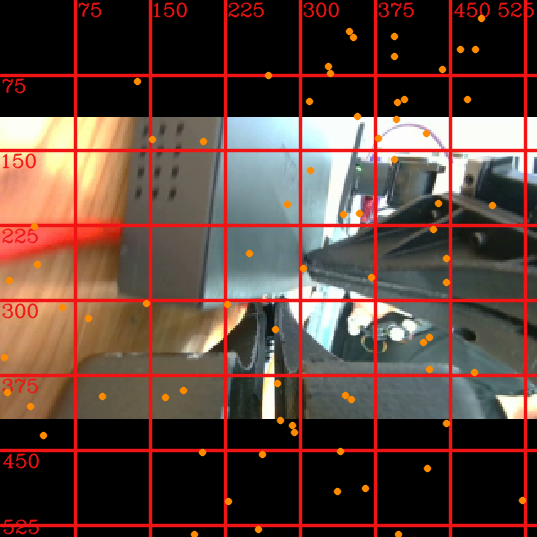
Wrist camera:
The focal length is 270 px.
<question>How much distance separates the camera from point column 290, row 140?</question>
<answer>11.4 cm</answer>
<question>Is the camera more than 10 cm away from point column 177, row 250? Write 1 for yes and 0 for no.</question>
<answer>0</answer>
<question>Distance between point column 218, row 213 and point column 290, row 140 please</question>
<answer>6.5 cm</answer>
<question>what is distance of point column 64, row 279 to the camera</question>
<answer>6.4 cm</answer>
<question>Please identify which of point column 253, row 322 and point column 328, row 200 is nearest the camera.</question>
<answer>point column 253, row 322</answer>
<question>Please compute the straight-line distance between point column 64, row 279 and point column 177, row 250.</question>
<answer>2.7 cm</answer>
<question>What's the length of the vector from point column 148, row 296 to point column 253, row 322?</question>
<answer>4.5 cm</answer>
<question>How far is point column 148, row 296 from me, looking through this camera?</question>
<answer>7.0 cm</answer>
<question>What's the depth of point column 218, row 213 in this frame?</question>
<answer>6.8 cm</answer>
